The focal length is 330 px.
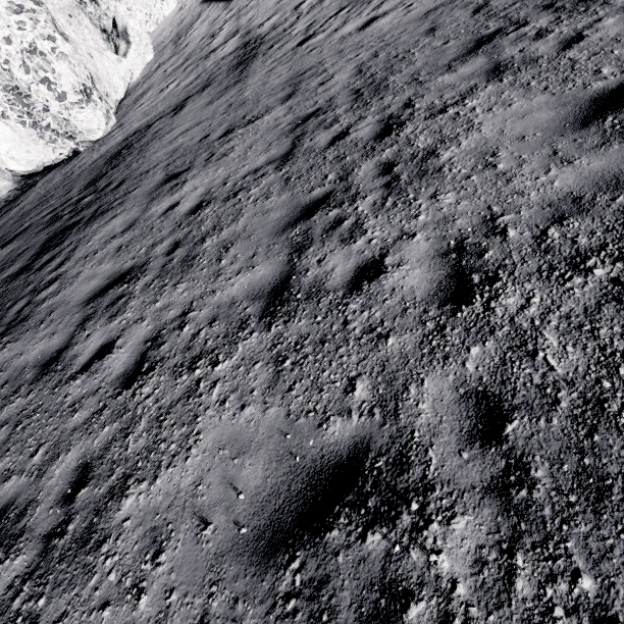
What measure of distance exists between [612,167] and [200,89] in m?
17.0

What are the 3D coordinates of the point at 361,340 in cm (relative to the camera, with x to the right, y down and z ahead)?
(50, 29, 331)

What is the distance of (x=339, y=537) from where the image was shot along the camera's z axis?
2306 millimetres

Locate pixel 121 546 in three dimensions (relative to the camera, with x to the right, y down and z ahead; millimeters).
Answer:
(-1689, 2076, 2844)

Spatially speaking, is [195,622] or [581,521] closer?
[581,521]

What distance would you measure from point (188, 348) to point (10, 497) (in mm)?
2577

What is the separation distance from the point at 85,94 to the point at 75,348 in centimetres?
1905

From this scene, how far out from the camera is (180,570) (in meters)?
2.54

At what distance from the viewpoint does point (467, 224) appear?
3795 millimetres

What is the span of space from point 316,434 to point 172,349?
2468 millimetres

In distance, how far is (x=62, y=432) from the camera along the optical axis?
4.08 m

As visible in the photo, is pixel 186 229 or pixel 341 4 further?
pixel 341 4

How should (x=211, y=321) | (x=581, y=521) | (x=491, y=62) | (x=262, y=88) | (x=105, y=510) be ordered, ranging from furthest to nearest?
(x=262, y=88) → (x=491, y=62) → (x=211, y=321) → (x=105, y=510) → (x=581, y=521)

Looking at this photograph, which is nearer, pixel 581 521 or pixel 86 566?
pixel 581 521

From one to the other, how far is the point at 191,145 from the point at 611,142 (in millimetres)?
10443

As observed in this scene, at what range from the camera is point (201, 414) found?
3450mm

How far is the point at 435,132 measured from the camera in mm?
5380

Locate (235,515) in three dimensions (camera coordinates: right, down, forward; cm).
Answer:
(-64, 168, 266)

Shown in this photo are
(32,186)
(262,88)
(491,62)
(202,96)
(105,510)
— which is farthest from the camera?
(32,186)

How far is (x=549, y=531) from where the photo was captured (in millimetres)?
1952

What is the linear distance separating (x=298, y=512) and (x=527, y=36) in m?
8.98

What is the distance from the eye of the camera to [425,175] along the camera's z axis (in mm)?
4708

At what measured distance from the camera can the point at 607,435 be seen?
7.01 ft
